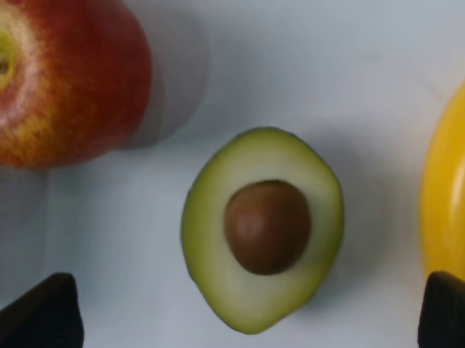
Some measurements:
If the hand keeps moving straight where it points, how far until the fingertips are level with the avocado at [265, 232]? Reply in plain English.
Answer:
Looks like 42 mm.
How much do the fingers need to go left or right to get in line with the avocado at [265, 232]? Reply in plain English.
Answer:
For the avocado at [265, 232]: 10 mm right.
